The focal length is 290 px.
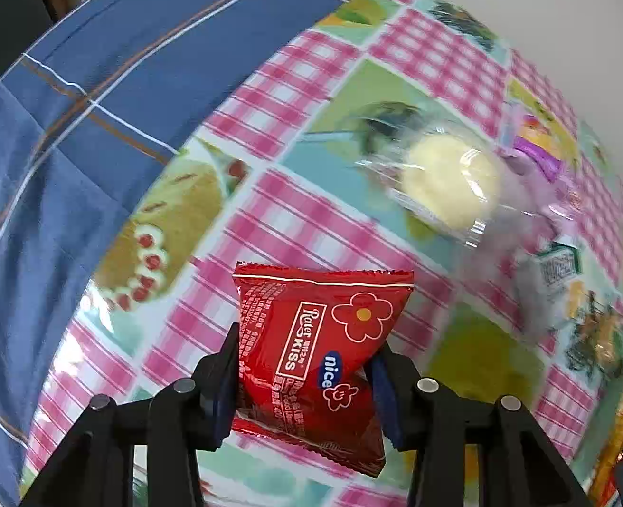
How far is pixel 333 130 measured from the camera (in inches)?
6.40

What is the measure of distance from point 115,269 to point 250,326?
91mm

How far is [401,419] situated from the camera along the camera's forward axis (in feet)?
0.22

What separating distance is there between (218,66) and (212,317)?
0.533 ft

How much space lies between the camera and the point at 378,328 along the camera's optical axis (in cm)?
8.8

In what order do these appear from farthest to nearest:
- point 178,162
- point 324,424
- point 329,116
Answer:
point 329,116
point 178,162
point 324,424

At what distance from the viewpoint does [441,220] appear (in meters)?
0.13

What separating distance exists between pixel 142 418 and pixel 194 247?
0.09 metres

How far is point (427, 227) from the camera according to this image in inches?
6.20

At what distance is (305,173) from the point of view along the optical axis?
0.15m

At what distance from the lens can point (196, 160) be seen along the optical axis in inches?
5.76

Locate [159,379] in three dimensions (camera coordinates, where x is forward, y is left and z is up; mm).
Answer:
(119, 74, -62)

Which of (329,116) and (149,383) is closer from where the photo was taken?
(149,383)

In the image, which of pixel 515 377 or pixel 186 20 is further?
pixel 186 20

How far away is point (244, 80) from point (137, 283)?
14.0 centimetres

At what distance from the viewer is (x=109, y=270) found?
126mm

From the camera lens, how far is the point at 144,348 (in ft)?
0.40

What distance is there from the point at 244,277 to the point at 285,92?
0.422 feet

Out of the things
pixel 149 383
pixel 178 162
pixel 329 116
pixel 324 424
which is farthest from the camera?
pixel 329 116

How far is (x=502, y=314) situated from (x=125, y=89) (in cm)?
29.5

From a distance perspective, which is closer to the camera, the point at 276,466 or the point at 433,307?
the point at 276,466

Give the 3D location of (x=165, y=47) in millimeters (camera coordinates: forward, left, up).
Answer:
(162, 111, 160)

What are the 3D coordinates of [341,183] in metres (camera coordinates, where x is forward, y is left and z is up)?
(0.155, -0.016, 0.038)
